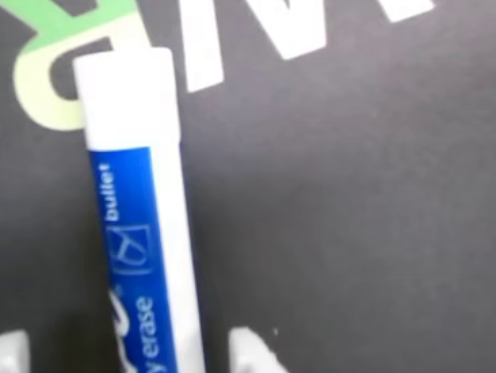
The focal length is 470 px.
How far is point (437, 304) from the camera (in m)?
0.098
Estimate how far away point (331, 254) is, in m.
0.100
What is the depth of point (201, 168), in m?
0.101
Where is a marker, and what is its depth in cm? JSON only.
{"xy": [126, 87], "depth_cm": 8.2}
